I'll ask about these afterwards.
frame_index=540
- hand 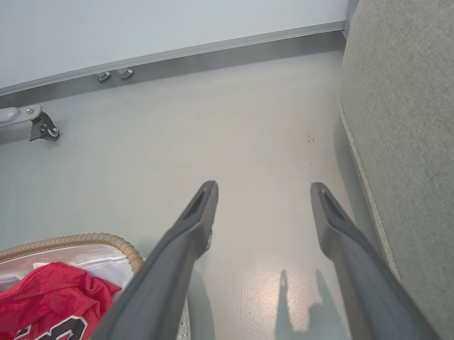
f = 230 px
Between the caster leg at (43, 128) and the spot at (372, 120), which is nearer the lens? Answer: spot at (372, 120)
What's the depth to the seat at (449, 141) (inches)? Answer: 4.8
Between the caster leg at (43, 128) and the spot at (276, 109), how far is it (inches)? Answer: 22.5
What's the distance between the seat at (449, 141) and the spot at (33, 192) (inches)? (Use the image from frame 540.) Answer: 28.8
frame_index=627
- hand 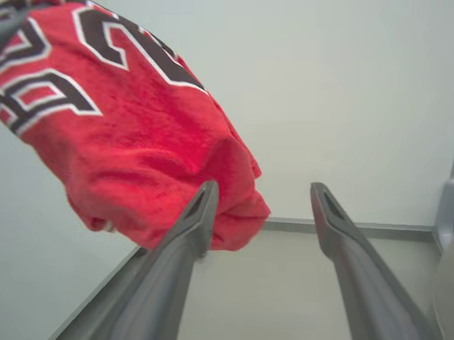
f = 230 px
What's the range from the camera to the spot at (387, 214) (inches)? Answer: 25.5
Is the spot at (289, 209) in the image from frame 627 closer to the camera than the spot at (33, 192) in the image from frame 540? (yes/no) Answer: No.
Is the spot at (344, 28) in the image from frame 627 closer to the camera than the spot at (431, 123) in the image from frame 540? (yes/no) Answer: No.
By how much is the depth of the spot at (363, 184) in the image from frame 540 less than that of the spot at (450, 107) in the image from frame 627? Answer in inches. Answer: 8.7
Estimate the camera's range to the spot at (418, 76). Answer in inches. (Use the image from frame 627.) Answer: 19.1
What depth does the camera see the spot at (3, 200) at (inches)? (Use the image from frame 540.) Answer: 22.9
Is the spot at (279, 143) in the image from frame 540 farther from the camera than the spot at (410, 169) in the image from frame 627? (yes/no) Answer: No.
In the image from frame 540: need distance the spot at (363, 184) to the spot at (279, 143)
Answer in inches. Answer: 9.2
